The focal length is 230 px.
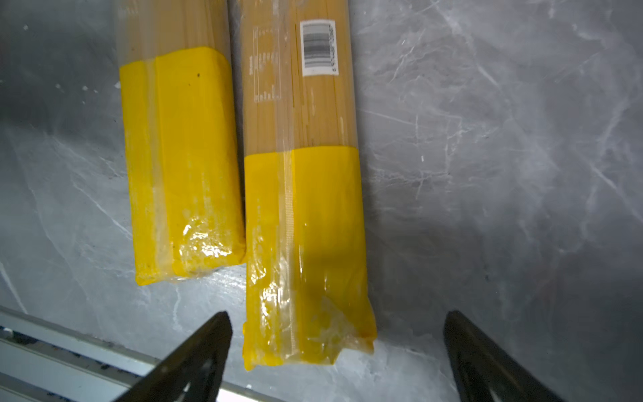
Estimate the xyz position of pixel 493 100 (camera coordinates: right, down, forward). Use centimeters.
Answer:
(11.6, -6.4, 16.6)

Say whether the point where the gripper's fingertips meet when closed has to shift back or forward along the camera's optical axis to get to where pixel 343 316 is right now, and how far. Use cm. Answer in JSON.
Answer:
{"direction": "forward", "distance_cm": 3.9}

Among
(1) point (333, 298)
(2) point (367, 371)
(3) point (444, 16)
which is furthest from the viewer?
(3) point (444, 16)

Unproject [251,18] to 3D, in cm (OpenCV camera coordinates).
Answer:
(-6.1, -11.7, 16.0)

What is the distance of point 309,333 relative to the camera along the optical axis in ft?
0.431

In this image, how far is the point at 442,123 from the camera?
0.168 meters

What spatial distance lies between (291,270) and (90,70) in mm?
245

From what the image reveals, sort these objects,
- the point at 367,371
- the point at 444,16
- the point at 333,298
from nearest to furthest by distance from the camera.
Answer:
the point at 333,298, the point at 367,371, the point at 444,16

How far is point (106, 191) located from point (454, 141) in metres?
0.279

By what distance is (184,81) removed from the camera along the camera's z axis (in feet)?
0.499

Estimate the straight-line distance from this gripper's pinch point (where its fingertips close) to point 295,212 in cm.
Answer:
6.5

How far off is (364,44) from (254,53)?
8.5cm

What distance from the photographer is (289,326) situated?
132mm

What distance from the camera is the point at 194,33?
0.511ft

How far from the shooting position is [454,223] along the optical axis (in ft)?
0.525

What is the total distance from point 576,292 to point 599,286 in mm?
16

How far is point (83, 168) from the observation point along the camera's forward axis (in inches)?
7.41

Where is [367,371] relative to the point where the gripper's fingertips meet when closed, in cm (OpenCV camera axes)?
(2.3, 6.4, 6.1)

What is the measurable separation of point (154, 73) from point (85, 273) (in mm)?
158

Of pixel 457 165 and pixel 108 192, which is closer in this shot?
pixel 457 165

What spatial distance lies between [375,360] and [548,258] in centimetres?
13.4

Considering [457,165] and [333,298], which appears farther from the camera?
[457,165]

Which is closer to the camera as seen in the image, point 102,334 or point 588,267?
point 588,267

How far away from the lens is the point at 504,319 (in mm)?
151

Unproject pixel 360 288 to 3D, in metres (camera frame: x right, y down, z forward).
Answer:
(0.015, 0.056, 0.140)

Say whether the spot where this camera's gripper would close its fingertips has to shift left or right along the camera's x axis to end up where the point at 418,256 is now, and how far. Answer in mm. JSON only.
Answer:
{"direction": "right", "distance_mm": 59}

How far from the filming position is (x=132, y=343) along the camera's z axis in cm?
17.1
